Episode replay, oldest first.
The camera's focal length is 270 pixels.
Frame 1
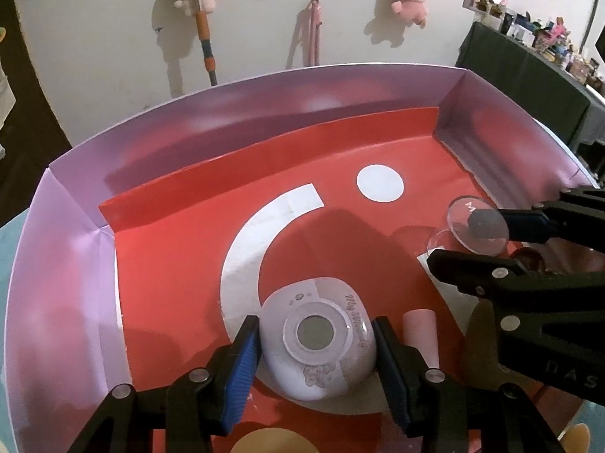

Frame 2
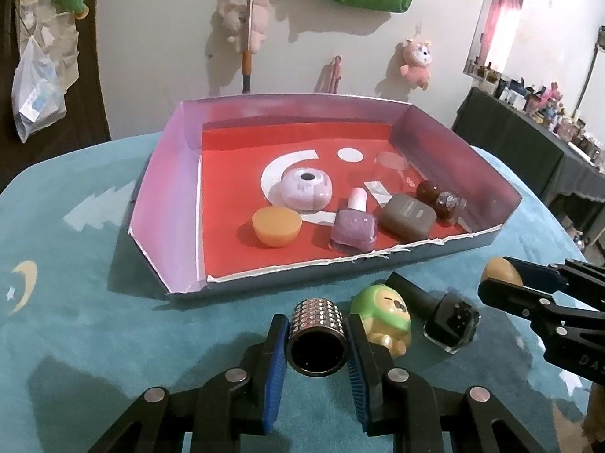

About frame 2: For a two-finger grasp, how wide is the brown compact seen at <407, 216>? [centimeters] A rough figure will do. 5 cm
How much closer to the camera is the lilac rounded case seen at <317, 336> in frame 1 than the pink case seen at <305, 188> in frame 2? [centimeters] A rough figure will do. 13 cm
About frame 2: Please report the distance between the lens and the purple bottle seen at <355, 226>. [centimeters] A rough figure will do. 21 cm
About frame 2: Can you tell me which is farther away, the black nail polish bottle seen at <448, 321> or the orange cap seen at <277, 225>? the orange cap
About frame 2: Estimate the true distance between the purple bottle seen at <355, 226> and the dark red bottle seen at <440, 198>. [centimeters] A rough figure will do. 12 cm
